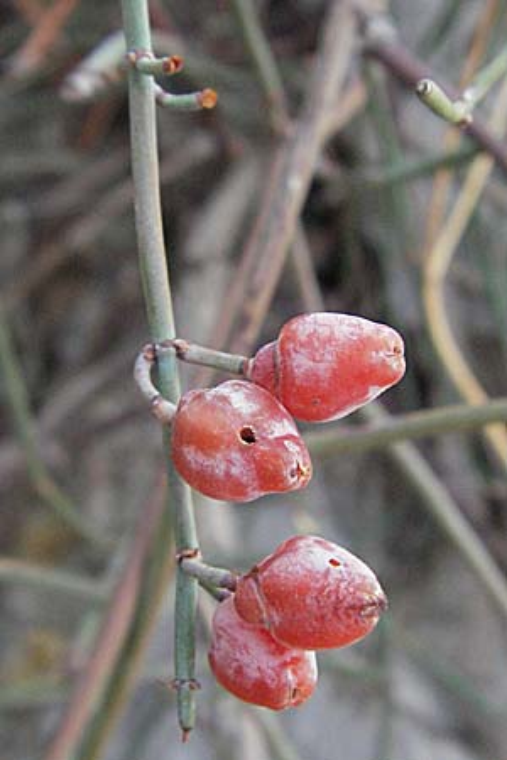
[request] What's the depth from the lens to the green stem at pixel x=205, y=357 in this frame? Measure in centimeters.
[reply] 10.2
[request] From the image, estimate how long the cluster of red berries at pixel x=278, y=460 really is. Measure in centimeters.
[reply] 2.2
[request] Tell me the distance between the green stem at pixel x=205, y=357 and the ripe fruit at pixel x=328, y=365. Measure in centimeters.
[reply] 0.8
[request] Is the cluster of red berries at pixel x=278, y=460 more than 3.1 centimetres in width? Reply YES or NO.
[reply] NO
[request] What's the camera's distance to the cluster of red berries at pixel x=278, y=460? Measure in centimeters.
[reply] 9.6
